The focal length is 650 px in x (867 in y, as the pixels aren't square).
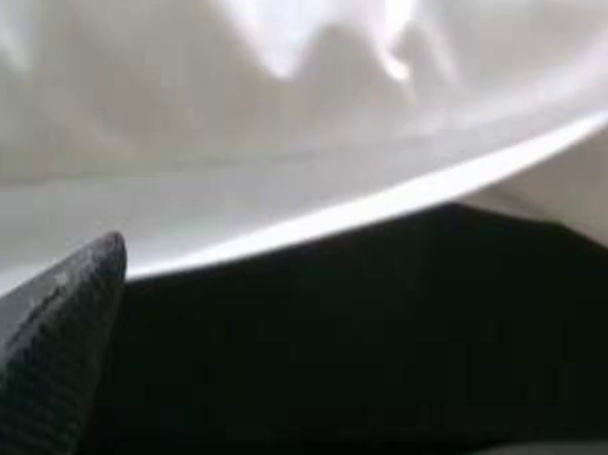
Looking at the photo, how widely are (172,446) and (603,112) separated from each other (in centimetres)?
25.4

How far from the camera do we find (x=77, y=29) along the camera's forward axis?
22.4cm

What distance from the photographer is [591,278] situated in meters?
0.393

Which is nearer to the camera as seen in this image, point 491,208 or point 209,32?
point 209,32

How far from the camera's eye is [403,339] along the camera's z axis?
1.239 ft

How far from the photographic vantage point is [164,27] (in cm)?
22.8

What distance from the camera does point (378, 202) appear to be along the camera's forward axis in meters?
0.252

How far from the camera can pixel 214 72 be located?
0.236 meters

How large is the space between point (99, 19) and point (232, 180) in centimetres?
6.4

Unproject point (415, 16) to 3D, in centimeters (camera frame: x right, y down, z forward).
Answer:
(4.3, -6.0, 24.2)

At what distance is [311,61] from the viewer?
0.788 feet

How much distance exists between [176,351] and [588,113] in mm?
217

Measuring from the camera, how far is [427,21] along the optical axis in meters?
0.243

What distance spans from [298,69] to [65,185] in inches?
3.64

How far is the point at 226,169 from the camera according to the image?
251 mm

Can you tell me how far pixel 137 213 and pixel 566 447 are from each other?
341mm

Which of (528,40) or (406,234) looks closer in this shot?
(528,40)

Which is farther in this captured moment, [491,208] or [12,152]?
[491,208]

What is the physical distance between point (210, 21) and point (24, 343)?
0.508ft

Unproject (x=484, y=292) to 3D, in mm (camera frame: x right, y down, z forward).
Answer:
(109, 29, 380)

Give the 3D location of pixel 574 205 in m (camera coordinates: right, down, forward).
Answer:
(0.156, -0.009, 0.359)
